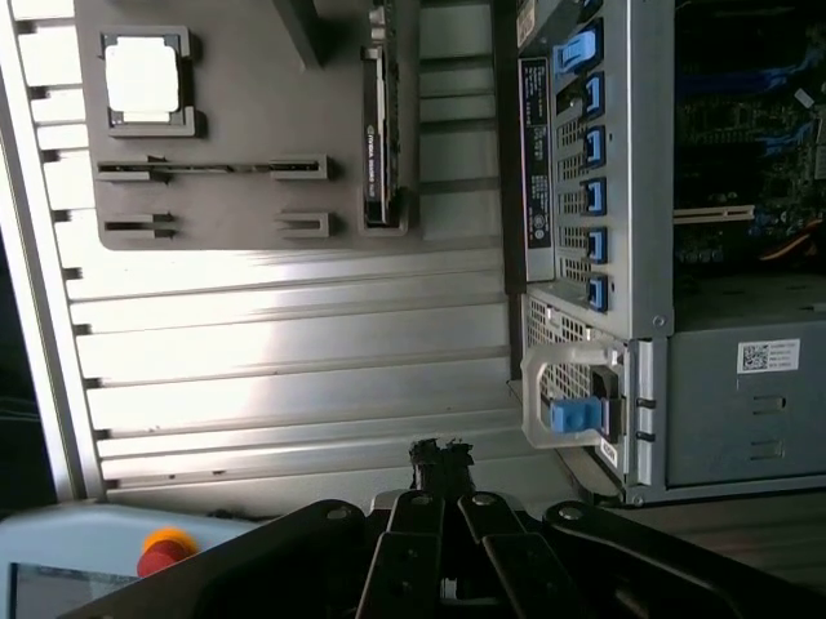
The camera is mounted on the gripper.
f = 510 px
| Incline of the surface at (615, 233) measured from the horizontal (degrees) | 84 degrees |
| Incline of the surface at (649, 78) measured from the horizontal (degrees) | 2 degrees |
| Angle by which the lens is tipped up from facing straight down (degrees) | 10 degrees |
